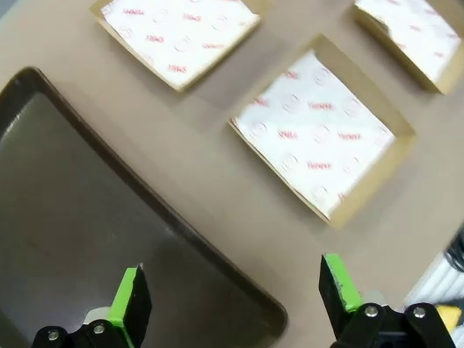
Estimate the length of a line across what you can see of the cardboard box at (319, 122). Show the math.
Real size ≈ 15.0 cm
Edges: (271, 75), (381, 184)
Size in pixels = √((381 − 271)² + (184 − 75)²) = 155 px
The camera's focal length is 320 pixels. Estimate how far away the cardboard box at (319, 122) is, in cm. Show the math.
Depth = focal length × real size ÷ size in pixels = 320 × 15.0 ÷ 155 = 31.0 cm
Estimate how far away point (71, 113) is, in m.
0.281
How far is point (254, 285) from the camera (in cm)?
27.3
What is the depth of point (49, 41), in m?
0.303
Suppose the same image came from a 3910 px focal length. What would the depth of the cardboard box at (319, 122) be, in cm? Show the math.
Depth = focal length × real size ÷ size in pixels = 3910 × 15.0 ÷ 155 = 378.4 cm
